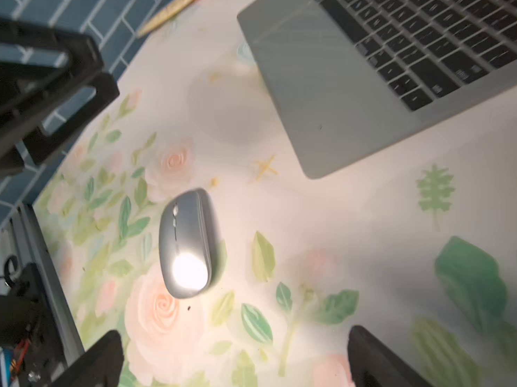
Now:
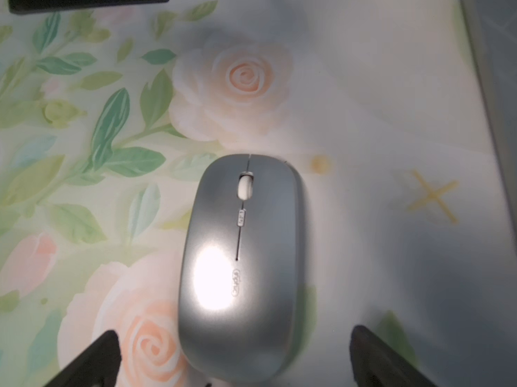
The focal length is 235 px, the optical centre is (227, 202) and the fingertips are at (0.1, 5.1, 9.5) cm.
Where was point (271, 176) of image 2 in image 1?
[187, 199]
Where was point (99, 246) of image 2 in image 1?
[132, 272]
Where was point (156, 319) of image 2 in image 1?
[162, 291]
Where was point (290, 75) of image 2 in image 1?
[194, 147]
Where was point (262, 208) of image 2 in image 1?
[185, 214]
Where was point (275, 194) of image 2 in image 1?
[190, 205]
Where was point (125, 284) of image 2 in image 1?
[146, 283]
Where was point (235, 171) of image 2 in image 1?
[172, 205]
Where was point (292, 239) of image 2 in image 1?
[198, 220]
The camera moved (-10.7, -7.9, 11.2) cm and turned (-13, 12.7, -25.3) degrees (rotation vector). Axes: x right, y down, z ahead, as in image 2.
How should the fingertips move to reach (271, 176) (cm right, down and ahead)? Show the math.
In image 1: (187, 199)
Lens distortion: small
With the camera's turn undone = (187, 199) rotated by (13, -12.7, 25.3) degrees = (147, 113)
Disparity in x = 147 - 271 = -124 px
Pixels from centre = 147 - 227 = -80 px
Depth = (focal length * move right - pixels from centre * move ahead) / disparity = (235 * (-10.7) - (-80) * 11.2) / (-124) = (-2514.5 - (-896)) / (-124) = -1618.5 / (-124) = 13.1 cm
Right of the camera = (x - centre x) * depth / focal length = (271 - 227) * 13.1 / 235 = 2.5 cm
Down from the camera = (y - centre y) * depth / focal length = (176 - 202) * 13.1 / 235 = -1.4 cm
From the fingertips = (right, down, depth) - fingertips = (2.5, -1.4, 13.1) - (0.1, 5.1, 9.5) = (2.4, -6.5, 3.6) cm
Between the fingers? no
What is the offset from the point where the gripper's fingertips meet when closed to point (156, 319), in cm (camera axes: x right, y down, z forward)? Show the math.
In image 1: (162, 291)
Lens distortion: small
With the camera's turn undone = (162, 291) rotated by (13, -12.7, 25.3) degrees = (84, 192)
Disparity in y = 192 - 319 = -127 px
Pixels from centre = 192 - 202 = -10 px
Depth = (focal length * move down - pixels from centre * move ahead) / disparity = (235 * (-7.9) - (-10) * 11.2) / (-127) = (-1856.5 - (-112)) / (-127) = -1744.5 / (-127) = 13.7 cm
Right of the camera ≈ -4.2 cm
Down from the camera ≈ 6.4 cm
From the fingertips = (right, down, depth) - fingertips = (-4.2, 6.4, 13.7) - (0.1, 5.1, 9.5) = (-4.3, 1.3, 4.2) cm
Between the fingers? no
